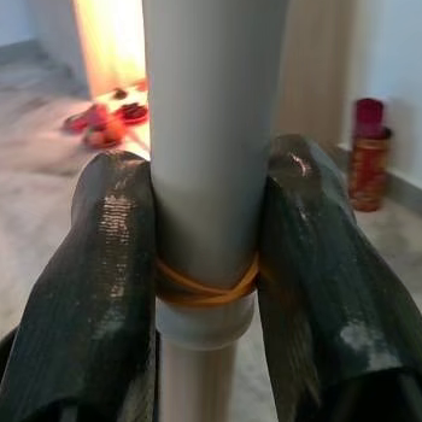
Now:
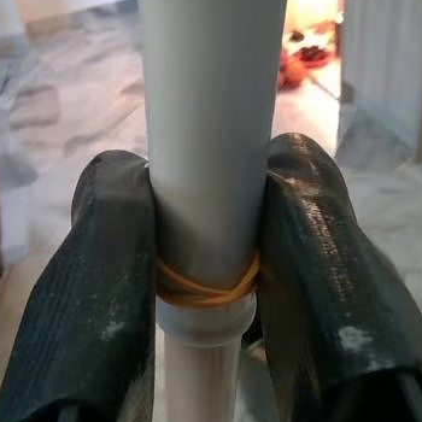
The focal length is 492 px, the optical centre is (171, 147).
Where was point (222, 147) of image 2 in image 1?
moved
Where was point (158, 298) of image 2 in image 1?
on the gripper
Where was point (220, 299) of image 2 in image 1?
on the gripper
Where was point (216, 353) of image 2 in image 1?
on the gripper
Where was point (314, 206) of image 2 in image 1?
on the gripper
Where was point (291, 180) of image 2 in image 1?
on the gripper
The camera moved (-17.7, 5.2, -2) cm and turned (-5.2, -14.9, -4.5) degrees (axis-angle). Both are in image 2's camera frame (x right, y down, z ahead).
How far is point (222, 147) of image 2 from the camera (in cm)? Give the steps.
In image 1: it moved, so can't triangulate
Depth ≈ 7.3 cm
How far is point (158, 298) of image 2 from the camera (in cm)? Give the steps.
In image 1: it moves with the camera, so can't triangulate
Depth ≈ 9.2 cm
